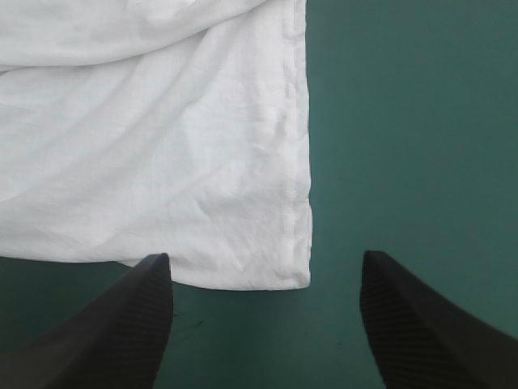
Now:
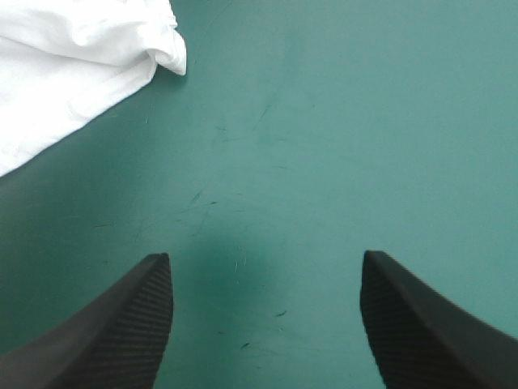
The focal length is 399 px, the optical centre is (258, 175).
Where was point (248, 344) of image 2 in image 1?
[202, 321]
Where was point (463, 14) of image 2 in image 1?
out of view
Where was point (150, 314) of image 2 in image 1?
on the gripper
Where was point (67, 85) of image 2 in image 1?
out of view
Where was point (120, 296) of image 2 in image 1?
on the gripper
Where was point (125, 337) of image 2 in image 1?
on the gripper
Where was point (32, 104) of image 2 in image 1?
out of view
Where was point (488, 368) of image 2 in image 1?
on the gripper
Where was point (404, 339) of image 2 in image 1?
on the gripper
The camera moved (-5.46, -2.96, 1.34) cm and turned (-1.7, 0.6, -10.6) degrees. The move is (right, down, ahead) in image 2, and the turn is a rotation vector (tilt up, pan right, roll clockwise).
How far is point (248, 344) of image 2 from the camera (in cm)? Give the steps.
In image 1: (202, 321)
Lens distortion: small
Without the rotation = (202, 321) rotated by (1.7, -0.6, 10.6) degrees = (174, 295)
Parallax in x = 174 − 248 = -74 px
Pixels from centre = 174 − 258 = -84 px
Depth = (focal length × move right − pixels from centre × move ahead) / parallax = (399 × (-5.46) − (-84) × 1.34) / (-74) = (-2178.54 − (-112.56)) / (-74) = -2065.98 / (-74) = 27.9 cm
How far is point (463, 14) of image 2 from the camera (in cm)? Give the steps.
In image 1: out of view, so can't triangulate
Estimated depth ≈ 33.6 cm
